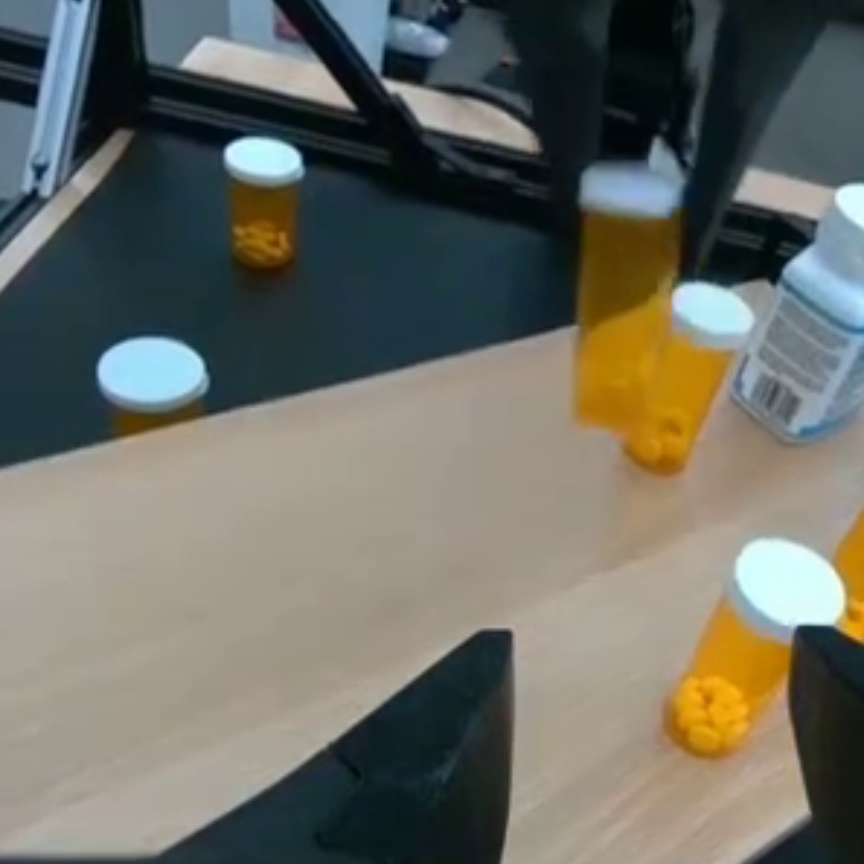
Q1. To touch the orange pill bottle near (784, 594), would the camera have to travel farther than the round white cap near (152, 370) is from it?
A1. no

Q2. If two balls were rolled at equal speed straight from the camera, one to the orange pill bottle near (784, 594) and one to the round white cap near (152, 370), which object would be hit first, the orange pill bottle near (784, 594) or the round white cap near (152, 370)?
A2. the orange pill bottle

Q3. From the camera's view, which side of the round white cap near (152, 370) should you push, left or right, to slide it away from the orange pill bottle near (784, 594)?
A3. right

